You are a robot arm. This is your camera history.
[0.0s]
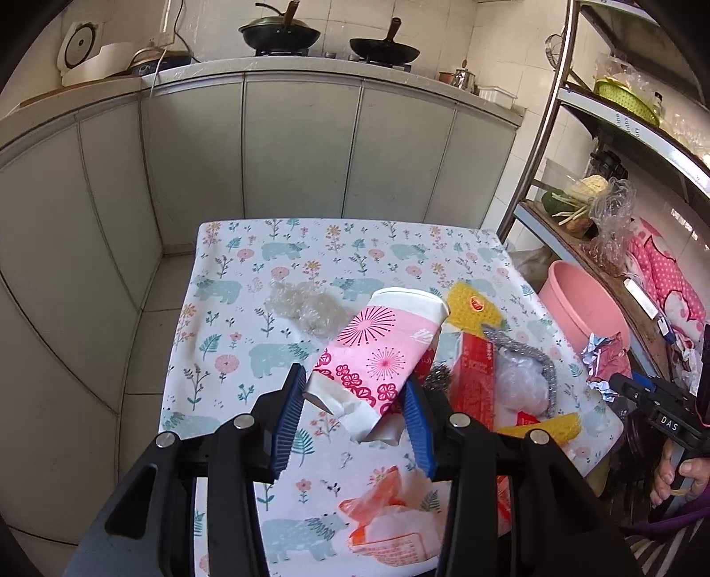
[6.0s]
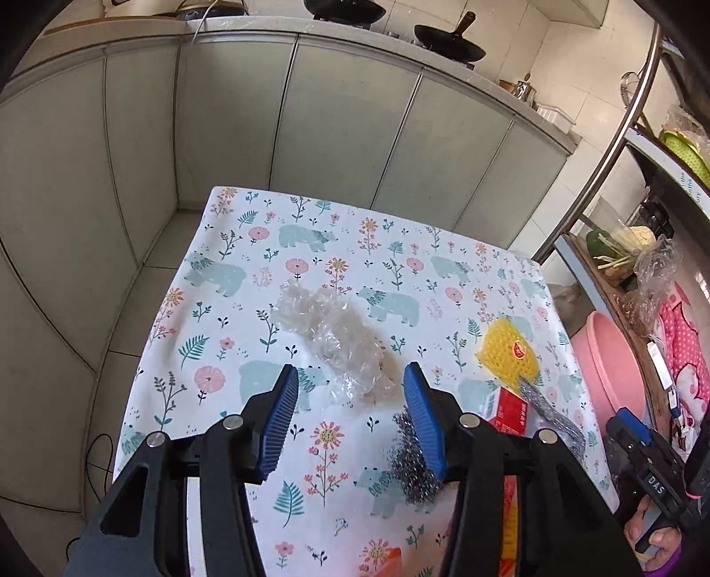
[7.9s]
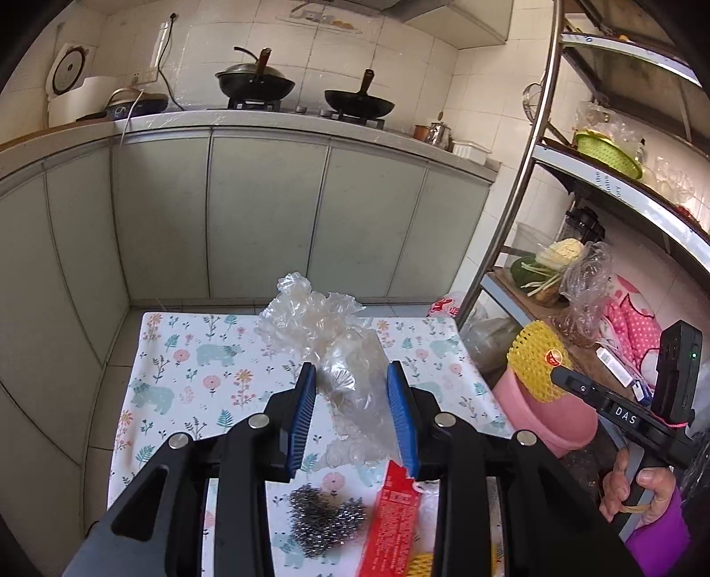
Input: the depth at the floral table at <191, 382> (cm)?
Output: It's 28.2 cm away.
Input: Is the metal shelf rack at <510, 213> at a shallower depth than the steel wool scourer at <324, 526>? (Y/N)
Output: N
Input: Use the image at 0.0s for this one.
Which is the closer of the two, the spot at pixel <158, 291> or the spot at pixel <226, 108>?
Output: The spot at pixel <226, 108>, it seems.
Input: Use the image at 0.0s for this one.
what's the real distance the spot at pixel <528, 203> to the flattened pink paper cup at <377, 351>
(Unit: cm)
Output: Straight line: 77.9 cm.
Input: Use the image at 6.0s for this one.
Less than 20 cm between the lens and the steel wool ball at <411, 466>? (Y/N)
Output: Y
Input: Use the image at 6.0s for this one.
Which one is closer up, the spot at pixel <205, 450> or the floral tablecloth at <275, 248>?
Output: The spot at pixel <205, 450> is the nearer one.
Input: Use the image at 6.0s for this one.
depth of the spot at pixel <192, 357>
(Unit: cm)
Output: Approximately 17.7 cm.
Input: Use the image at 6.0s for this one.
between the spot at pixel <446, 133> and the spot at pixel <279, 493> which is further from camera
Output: The spot at pixel <446, 133> is the more distant one.
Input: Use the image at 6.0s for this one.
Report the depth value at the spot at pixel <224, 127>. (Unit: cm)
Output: It's about 69.7 cm away.
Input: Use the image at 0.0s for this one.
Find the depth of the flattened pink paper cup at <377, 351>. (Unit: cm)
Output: Maybe 11.6 cm.
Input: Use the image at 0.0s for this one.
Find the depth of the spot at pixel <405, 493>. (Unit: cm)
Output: The spot at pixel <405, 493> sits about 17.3 cm away.
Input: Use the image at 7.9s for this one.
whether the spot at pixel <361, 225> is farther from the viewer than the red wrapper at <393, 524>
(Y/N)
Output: Y
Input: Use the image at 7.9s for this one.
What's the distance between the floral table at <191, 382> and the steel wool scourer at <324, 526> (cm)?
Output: I'd say 22.5 cm.
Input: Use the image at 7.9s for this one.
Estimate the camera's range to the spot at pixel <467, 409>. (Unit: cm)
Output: I'd estimate 34.5 cm.
